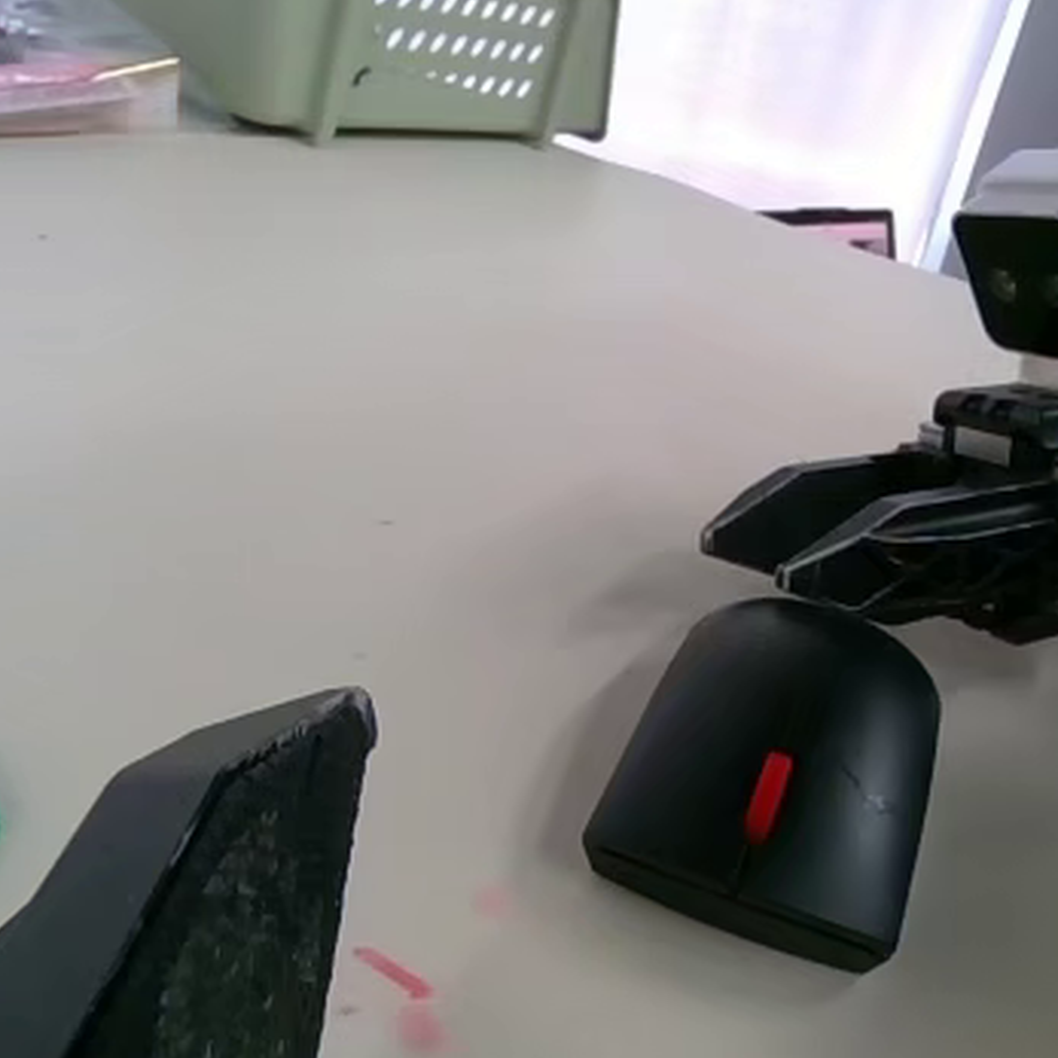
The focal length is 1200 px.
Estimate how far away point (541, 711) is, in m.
0.27
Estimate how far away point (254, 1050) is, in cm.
7.5
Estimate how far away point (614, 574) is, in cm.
32.9
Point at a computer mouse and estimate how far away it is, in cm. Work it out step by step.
Position in the image: (763, 800)
Edges: (637, 723), (921, 817)
Size in pixels = sqrt((921 - 637)^2 + (817 - 723)^2) = 299 px
True size: about 5.8 cm
Distance = focal length * true size / size in pixels = 1200 * 5.8 / 299 = 23.3 cm
